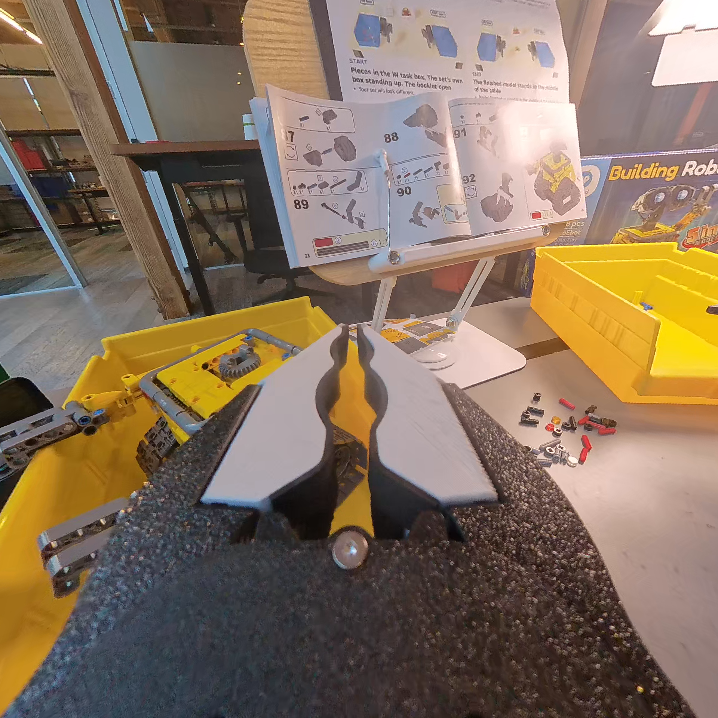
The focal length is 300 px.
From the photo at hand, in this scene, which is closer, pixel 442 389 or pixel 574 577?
pixel 574 577

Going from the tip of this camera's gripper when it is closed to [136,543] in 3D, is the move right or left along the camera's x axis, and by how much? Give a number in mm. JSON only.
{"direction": "left", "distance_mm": 42}

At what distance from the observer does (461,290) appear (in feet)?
7.363

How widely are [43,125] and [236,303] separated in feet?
16.296

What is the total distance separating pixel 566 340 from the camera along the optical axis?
0.430m

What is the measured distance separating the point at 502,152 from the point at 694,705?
41.7 cm

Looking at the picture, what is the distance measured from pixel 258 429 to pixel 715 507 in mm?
350

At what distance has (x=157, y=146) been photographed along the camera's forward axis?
115.4 centimetres

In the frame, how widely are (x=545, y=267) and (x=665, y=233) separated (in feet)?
0.691

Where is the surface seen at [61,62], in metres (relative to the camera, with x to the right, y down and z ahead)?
(-1.485, -1.482, 1.506)

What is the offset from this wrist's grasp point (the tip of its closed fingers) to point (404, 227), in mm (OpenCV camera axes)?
(41, -104, 120)

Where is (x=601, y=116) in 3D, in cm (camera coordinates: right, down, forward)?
(37.5, -37.5, 46.7)

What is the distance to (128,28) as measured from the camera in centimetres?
244.2

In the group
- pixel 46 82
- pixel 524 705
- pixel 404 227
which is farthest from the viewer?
pixel 46 82

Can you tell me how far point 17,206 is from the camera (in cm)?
442.2

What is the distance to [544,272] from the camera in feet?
1.571

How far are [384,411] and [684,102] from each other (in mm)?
700

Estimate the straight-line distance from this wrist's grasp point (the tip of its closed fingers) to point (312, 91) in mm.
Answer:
227

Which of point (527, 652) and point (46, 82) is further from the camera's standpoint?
point (46, 82)

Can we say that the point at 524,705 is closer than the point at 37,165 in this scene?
Yes

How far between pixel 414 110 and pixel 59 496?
386mm

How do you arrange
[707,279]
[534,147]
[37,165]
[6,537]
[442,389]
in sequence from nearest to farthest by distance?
1. [442,389]
2. [6,537]
3. [534,147]
4. [707,279]
5. [37,165]

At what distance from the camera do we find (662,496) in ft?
0.793

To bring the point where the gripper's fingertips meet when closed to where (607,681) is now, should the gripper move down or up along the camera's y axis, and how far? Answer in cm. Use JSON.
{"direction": "down", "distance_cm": 5.6}

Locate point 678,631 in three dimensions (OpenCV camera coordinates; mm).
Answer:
(184, 157, 174)

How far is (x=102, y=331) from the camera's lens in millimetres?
2143

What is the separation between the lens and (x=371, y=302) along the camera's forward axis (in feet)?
7.123
